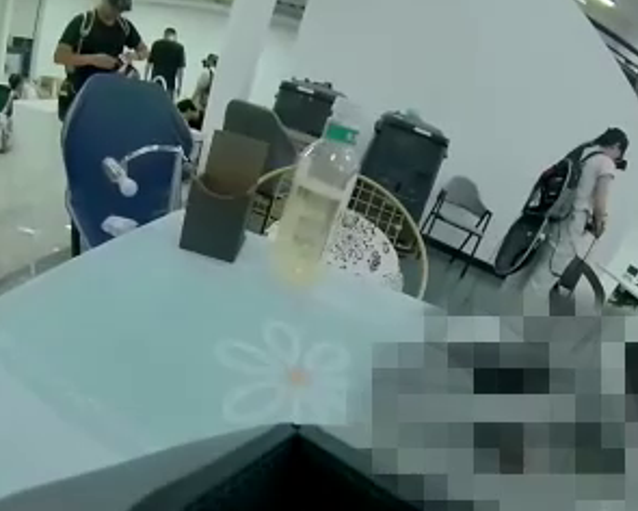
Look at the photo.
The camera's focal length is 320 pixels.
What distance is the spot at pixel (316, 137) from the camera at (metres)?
roughly 2.37 m
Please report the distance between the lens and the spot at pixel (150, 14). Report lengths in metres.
roughly 4.20 m
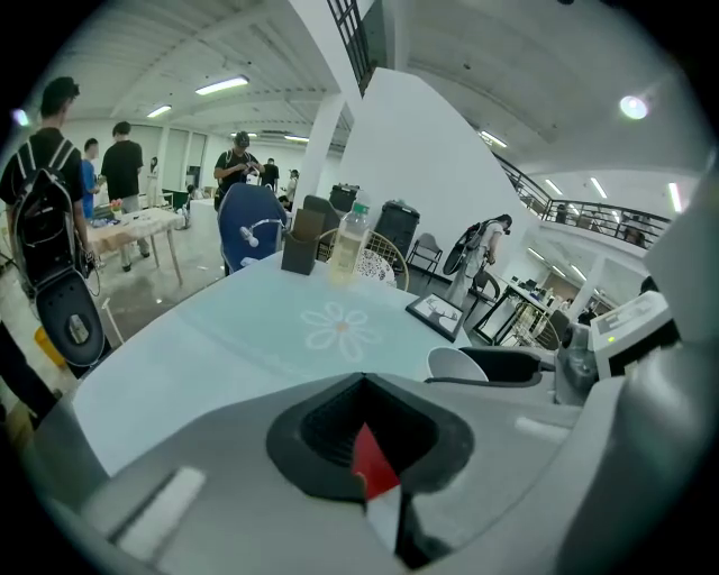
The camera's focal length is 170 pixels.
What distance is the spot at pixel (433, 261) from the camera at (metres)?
roughly 2.82 m
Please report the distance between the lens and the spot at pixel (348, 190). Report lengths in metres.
roughly 2.16 m
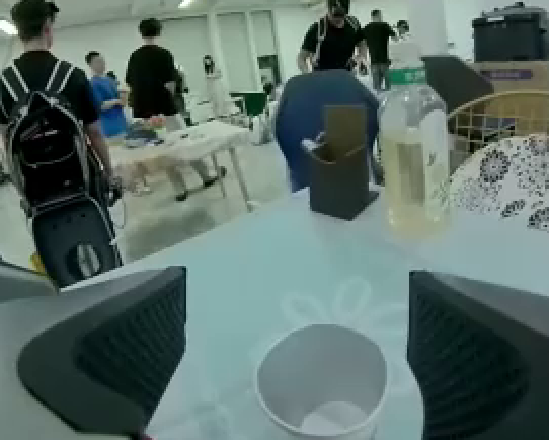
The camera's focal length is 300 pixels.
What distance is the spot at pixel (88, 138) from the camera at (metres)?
roughly 1.29 m
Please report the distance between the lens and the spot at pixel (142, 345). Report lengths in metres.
roughly 0.08 m
